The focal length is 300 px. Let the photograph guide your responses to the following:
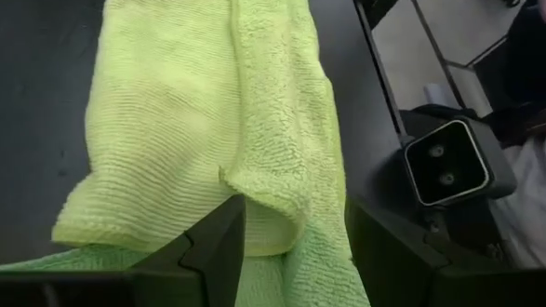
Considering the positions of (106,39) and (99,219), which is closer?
(99,219)

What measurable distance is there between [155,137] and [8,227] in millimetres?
59

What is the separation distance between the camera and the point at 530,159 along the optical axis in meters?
0.527

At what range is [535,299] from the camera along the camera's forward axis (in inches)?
1.53

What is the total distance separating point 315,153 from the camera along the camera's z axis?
15.4 cm

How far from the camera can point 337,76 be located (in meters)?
0.213

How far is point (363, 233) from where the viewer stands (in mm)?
90

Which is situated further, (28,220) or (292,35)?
(292,35)

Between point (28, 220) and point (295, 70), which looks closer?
point (28, 220)

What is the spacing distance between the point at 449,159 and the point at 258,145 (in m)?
0.121

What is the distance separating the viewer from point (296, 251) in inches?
4.79

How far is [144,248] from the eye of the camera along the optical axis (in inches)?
3.97

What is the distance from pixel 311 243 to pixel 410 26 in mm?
2409

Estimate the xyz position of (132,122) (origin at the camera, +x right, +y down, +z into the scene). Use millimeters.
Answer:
(-52, -12, 112)

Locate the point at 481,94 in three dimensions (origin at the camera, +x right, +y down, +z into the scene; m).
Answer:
(1.432, -0.406, 2.073)

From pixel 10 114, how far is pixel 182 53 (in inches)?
2.98

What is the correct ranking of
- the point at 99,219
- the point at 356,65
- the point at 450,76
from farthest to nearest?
1. the point at 450,76
2. the point at 356,65
3. the point at 99,219

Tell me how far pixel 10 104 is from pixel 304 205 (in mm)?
127

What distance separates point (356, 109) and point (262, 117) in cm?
9.6

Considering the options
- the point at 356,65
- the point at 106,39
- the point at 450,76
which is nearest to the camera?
the point at 106,39

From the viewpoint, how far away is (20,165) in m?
0.113

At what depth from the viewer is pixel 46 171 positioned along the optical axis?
0.115 m

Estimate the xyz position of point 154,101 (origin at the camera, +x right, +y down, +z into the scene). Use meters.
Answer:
(-0.048, -0.021, 0.121)
